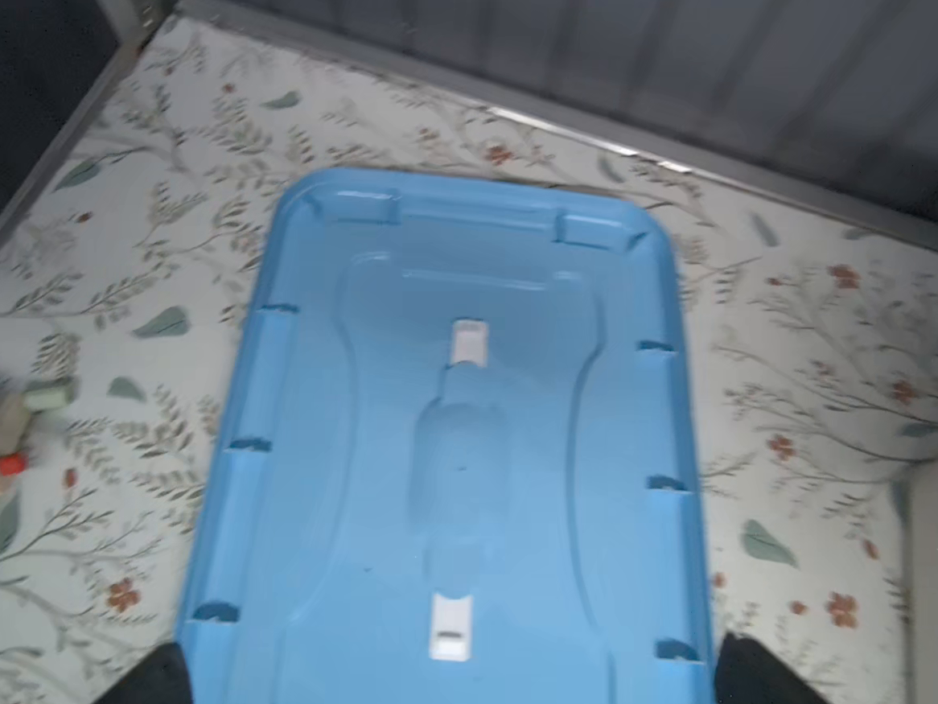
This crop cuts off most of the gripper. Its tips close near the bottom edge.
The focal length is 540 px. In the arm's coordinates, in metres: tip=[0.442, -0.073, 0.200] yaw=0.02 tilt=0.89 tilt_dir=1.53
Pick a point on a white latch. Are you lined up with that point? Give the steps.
White latch: at (450, 611)
Going straight down, the gripper lands at: (421, 645)
Error right in the picture: about 0.014 m
Error up in the picture: about 0.014 m
Picture right, in the arm's axes = (cos(yaw), sin(yaw)) = (cos(0.02), sin(0.02)) = (1.000, 0.020)
Picture up, in the arm's axes = (-sin(yaw), cos(yaw)) = (-0.020, 1.000)
Move = error right * picture right + error up * picture up = 0.014 * (1.000, 0.020) + 0.014 * (-0.020, 1.000) = (0.014, 0.014) m
Goal = tip + move = (0.442, -0.073) + (0.014, 0.014) = (0.456, -0.059) m
Distance to move = sqrt(0.014^2 + 0.014^2) = 0.01980 m
Lined up (within 0.02 m)? 0.01980 < 0.02, so yes
